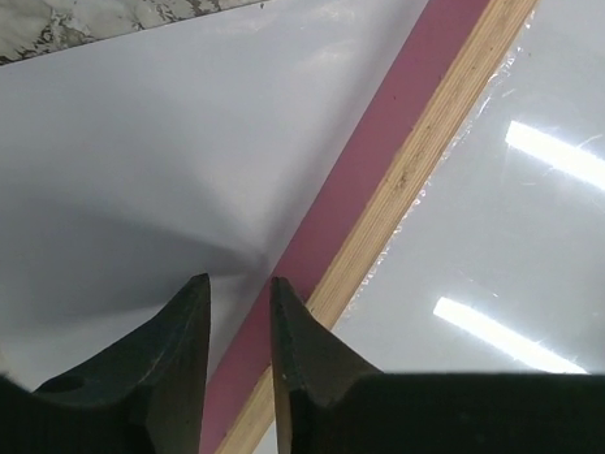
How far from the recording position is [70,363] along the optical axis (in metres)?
0.142

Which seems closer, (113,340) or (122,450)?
(122,450)

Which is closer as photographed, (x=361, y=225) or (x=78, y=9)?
(x=78, y=9)

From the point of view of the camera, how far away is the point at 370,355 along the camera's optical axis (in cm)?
21.1

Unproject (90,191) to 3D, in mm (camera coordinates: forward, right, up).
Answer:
(122, -52, 9)

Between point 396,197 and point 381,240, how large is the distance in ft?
0.044

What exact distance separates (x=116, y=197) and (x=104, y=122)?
19 mm

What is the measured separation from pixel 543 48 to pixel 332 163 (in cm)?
8.5

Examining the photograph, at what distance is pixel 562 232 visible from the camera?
23.8cm

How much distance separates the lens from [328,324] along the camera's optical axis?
158 millimetres

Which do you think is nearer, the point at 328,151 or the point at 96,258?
the point at 96,258

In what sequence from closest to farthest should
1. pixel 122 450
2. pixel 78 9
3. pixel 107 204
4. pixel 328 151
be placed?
pixel 122 450 < pixel 78 9 < pixel 107 204 < pixel 328 151

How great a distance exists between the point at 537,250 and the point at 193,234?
0.540ft

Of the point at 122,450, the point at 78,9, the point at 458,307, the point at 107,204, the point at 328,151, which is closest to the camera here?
the point at 122,450

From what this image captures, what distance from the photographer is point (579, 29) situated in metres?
0.180

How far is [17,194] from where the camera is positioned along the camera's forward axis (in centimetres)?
11.3

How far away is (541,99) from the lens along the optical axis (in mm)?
188

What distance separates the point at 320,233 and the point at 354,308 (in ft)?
0.167

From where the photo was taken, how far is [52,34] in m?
0.102

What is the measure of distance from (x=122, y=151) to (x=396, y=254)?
0.350 ft

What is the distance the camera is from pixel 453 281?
0.703ft

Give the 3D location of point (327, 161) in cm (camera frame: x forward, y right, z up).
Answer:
(15.3, 0.7, 1.9)

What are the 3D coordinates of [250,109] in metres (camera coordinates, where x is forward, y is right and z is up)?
(0.133, -0.014, 0.031)
